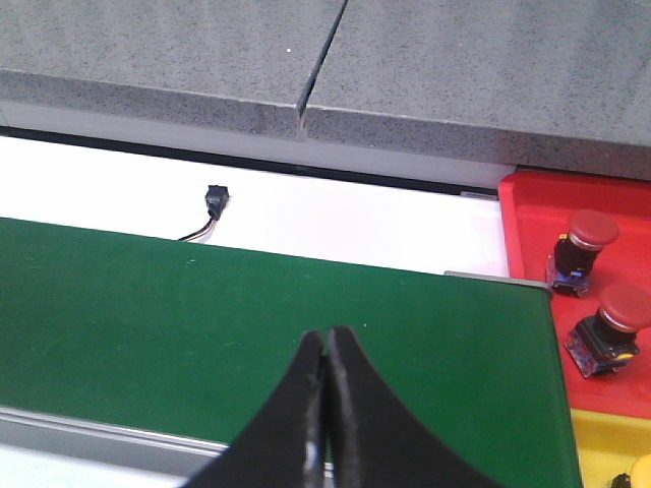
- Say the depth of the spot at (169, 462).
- 32.4 cm
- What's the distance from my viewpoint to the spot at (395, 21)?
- 62.6 cm
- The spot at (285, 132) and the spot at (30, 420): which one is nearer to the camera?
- The spot at (30, 420)
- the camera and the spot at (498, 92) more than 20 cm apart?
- Yes
